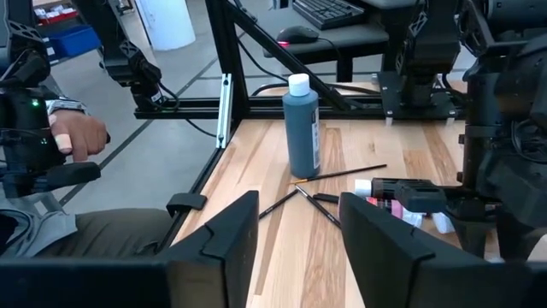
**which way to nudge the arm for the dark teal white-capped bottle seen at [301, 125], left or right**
Right

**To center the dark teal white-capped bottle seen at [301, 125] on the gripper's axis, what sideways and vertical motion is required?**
Right 1.1in and down 1.6in

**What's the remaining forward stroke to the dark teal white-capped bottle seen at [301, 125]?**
11.0in

